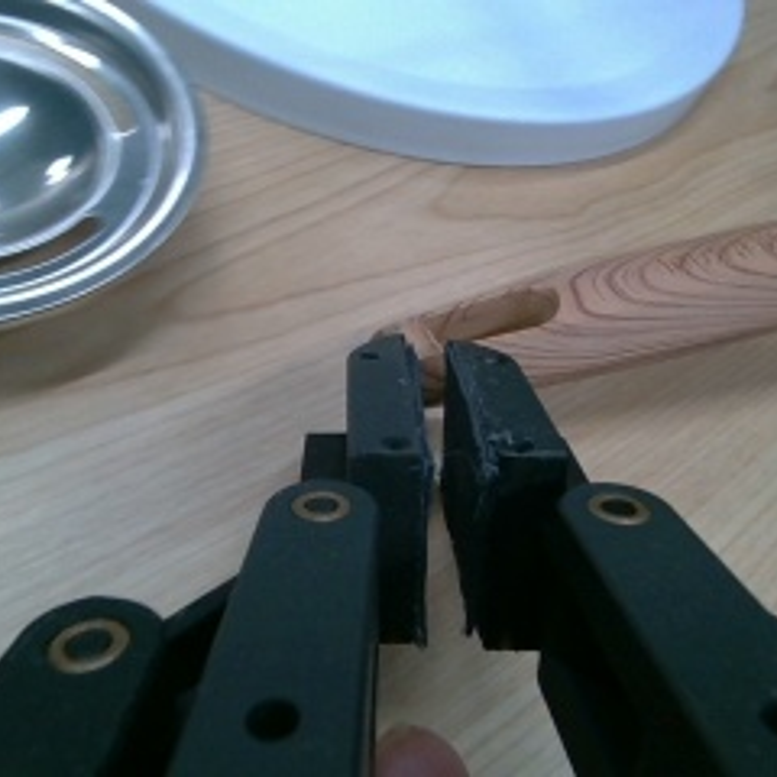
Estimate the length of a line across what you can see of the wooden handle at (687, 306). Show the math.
Physical size ≈ 1.8 cm
Edges: (672, 246), (697, 347)
Size in pixels = sqrt((697 - 672)^2 + (347 - 246)^2) = 104 px
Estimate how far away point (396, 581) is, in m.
0.075
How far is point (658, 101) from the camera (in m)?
0.159
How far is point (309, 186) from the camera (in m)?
0.134
